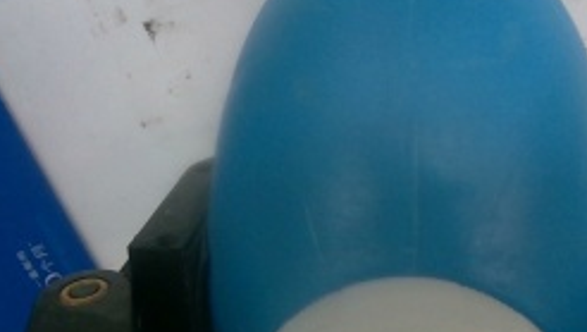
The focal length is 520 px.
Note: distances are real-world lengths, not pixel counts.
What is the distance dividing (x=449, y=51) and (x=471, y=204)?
0.022m

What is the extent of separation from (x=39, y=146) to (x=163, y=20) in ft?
0.286

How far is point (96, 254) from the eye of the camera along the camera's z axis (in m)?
0.264

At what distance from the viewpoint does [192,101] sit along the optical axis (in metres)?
0.230

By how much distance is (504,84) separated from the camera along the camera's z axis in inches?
2.81

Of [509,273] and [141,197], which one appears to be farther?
[141,197]

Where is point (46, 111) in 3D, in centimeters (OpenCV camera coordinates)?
(-11.2, -2.5, 24.3)

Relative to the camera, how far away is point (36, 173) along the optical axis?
0.248 meters

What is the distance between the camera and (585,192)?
73mm

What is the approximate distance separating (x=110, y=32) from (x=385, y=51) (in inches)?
7.20

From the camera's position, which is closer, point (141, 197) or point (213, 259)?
point (213, 259)

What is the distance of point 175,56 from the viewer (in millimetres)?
224

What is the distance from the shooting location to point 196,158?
0.238 metres

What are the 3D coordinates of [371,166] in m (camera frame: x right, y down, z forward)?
(0.011, 0.000, 0.070)

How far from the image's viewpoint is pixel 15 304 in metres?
0.216

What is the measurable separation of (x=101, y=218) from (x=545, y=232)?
226mm

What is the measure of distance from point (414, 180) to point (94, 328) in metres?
0.044

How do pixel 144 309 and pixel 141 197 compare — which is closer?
pixel 144 309

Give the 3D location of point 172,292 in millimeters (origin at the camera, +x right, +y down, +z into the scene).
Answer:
(-17, 18, 75)

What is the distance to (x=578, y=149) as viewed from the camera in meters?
0.074

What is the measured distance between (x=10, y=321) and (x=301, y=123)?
19.0 cm
